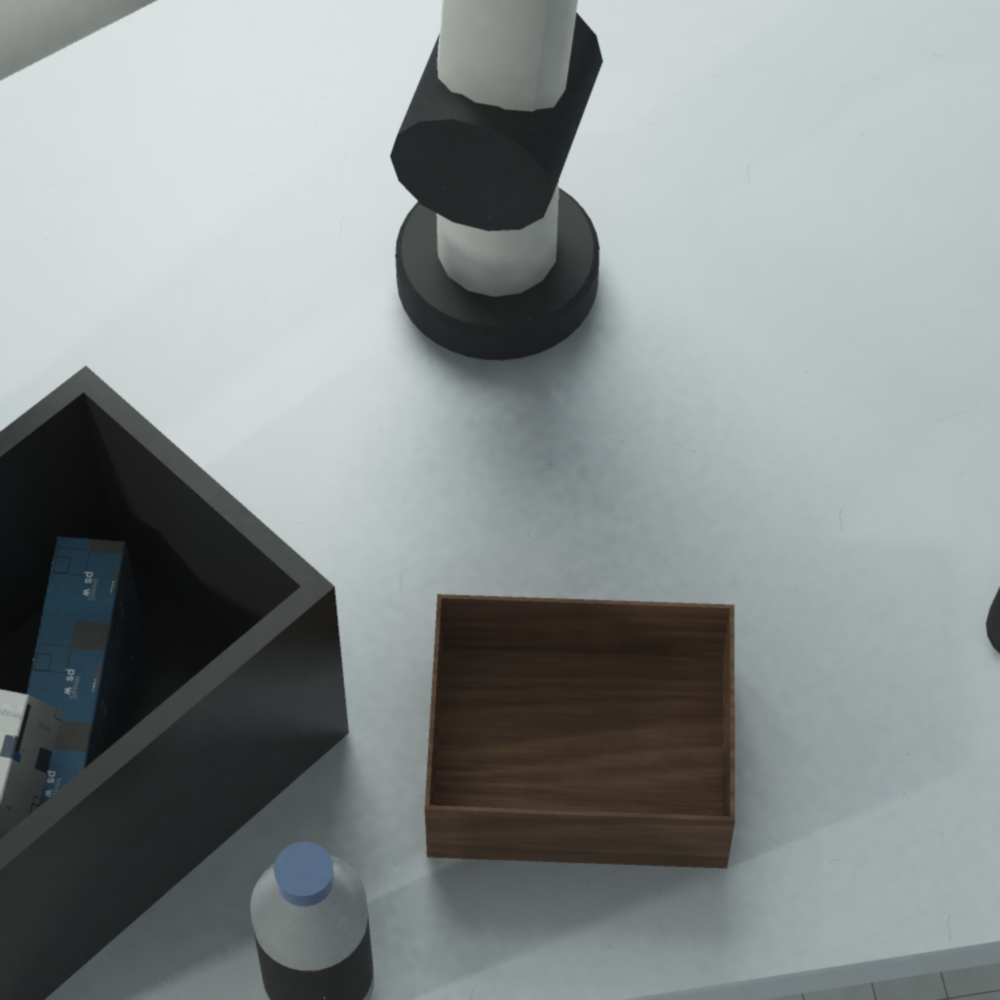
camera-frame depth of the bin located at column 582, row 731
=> 1.63 m
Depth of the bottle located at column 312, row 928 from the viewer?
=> 1.44 m
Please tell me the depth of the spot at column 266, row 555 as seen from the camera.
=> 1.50 m
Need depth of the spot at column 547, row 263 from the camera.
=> 1.76 m
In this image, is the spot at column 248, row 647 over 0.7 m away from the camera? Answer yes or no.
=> yes
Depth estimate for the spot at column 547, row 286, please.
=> 1.76 m
